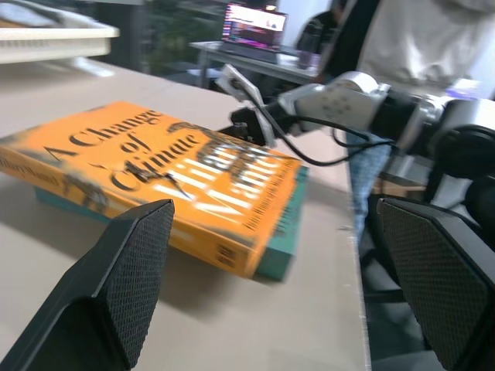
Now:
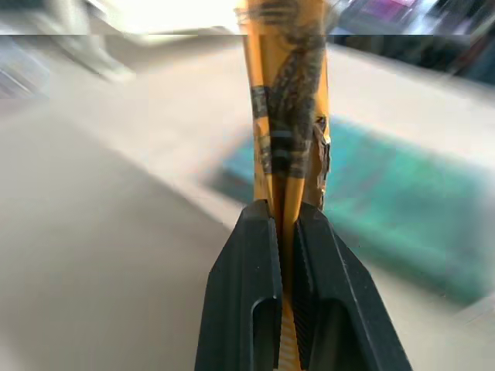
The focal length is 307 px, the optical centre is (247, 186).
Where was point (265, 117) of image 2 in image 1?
moved
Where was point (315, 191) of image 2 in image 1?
moved
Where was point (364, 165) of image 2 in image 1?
hidden
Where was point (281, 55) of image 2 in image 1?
moved
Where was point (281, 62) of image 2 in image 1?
moved
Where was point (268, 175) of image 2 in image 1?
moved
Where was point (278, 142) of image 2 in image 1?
moved
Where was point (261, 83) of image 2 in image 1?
moved
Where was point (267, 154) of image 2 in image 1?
moved
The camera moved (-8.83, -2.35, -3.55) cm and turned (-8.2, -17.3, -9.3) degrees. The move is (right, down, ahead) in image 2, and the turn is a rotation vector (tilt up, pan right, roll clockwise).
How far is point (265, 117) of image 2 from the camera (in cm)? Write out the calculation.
In image 1: it moved, so can't triangulate
Estimated depth ≈ 7.3 cm
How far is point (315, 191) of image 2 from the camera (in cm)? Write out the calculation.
In image 1: it moved, so can't triangulate
Estimated depth ≈ 9.0 cm
